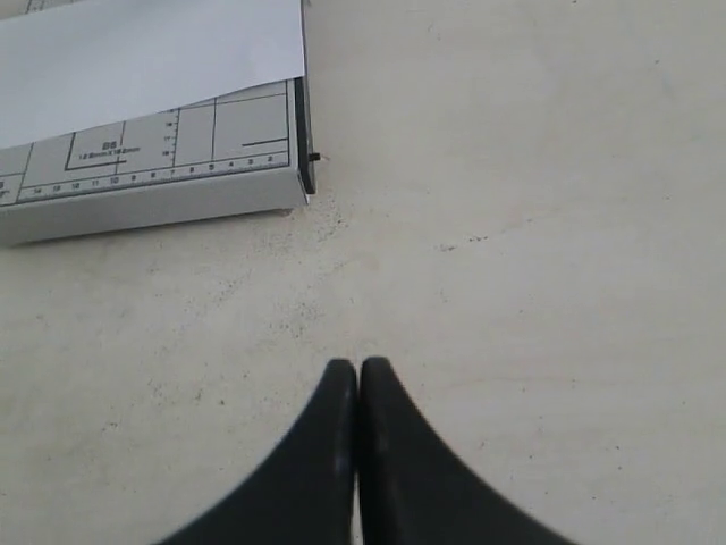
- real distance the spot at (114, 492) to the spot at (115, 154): 161 mm
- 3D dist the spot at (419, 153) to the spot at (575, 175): 84 mm
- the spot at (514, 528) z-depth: 62 mm
